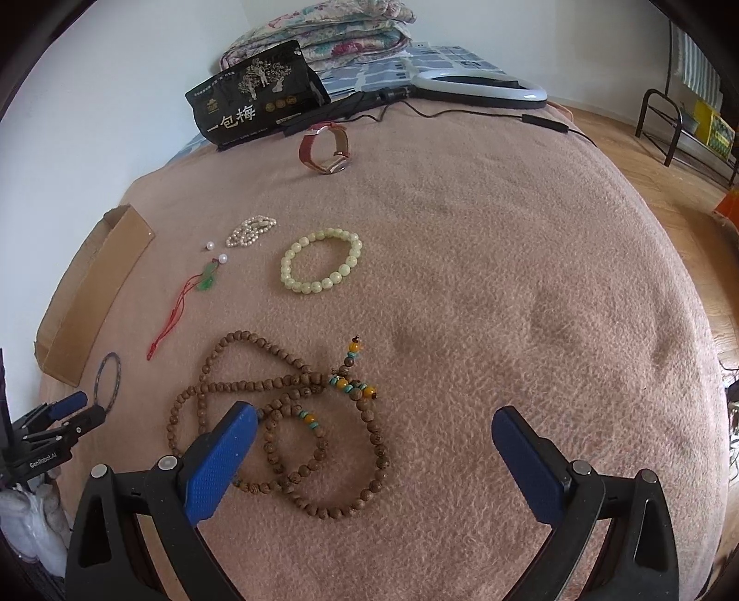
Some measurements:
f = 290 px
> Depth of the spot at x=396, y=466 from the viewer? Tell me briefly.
About 0.127 meters from the camera.
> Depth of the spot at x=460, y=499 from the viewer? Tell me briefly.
About 0.112 meters from the camera.
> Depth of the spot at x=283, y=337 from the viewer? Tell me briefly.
About 0.176 meters from the camera.
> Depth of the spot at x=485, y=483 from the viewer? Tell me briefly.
About 0.113 meters from the camera.
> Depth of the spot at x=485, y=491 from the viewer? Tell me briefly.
About 0.112 meters from the camera.
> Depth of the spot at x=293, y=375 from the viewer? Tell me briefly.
About 0.156 meters from the camera.
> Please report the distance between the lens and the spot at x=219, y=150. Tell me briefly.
Approximately 0.419 meters.
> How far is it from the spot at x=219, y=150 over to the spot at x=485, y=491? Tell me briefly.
I get 0.622 meters.
